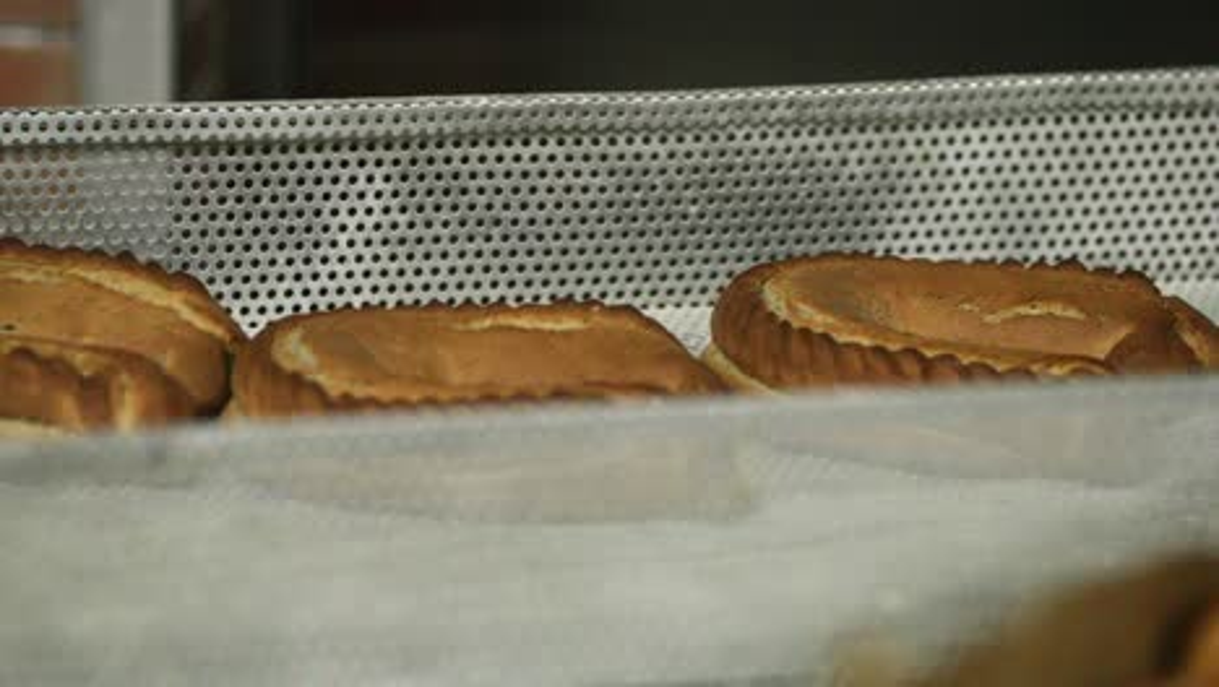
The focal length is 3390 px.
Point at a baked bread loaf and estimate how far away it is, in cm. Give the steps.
Position in the image: (457, 357)
Endpoints: (238, 368), (686, 352)
Apparent span = √((686 - 238)² + (368 - 352)²) = 448 px
Actual span ≈ 20.0 cm
Distance from the camera = focal length × actual span / apparent span = 3390 × 20.0 / 448 = 151.3 cm
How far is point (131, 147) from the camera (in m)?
1.607
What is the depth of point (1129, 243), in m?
1.750
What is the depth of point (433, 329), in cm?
154.4
